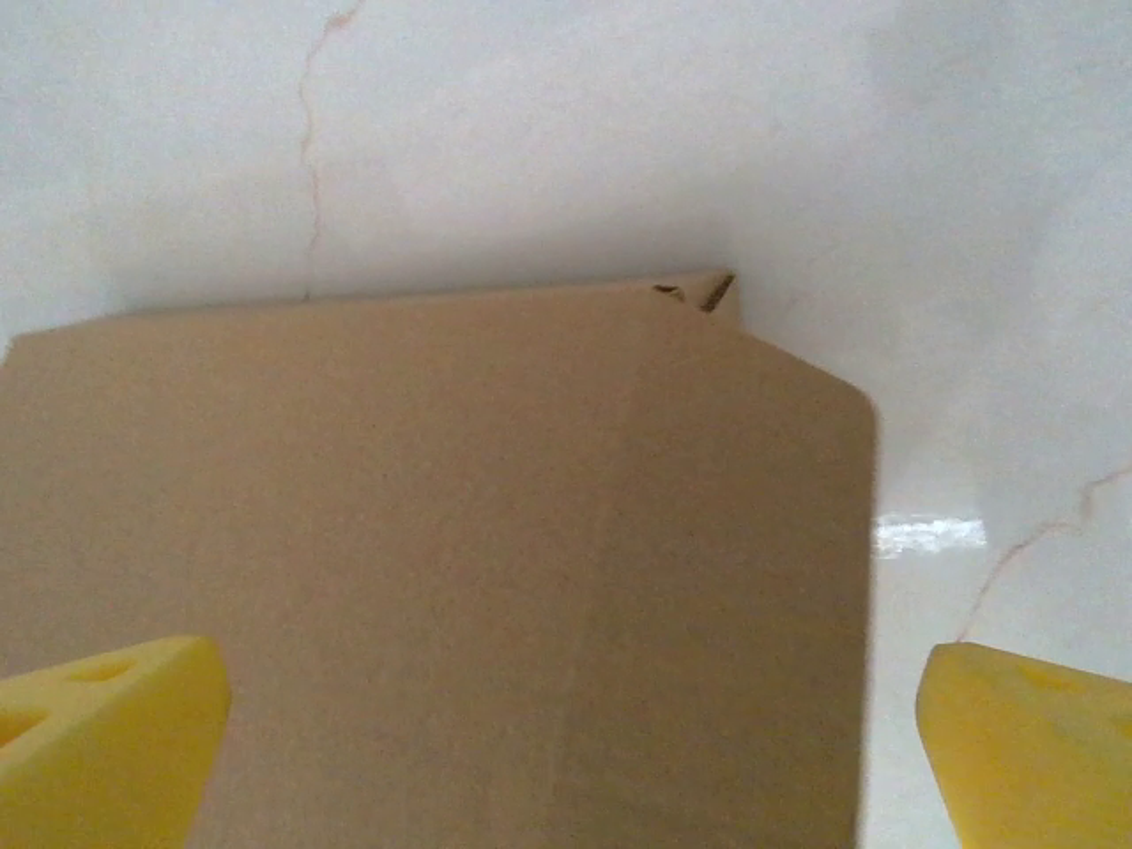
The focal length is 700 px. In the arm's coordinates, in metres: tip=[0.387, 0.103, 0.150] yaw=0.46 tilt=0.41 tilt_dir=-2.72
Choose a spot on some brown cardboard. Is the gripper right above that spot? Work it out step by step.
Brown cardboard: at (520, 552)
Spot straight below the gripper: (656, 527)
Error right in the image ≈ -0.024 m
Error up in the image ≈ -0.008 m
Image right, in the arm's axes = (cos(yaw), sin(yaw)) = (cos(0.46), sin(0.46)) = (0.896, 0.444)
Image up, in the arm's axes = (-sin(yaw), cos(yaw)) = (-0.444, 0.896)
Move = error right × image right + error up × image up = -0.024 × (0.896, 0.444) + (-0.008) × (-0.444, 0.896) = (-0.018, -0.018) m
Target = tip + move = (0.387, 0.103) + (-0.018, -0.018) = (0.369, 0.085) m
Length of the move = √((-0.018)² + (-0.018)²) = 0.025 m
Lined up (within 0.02 m)? 0.025 ≥ 0.02, so no
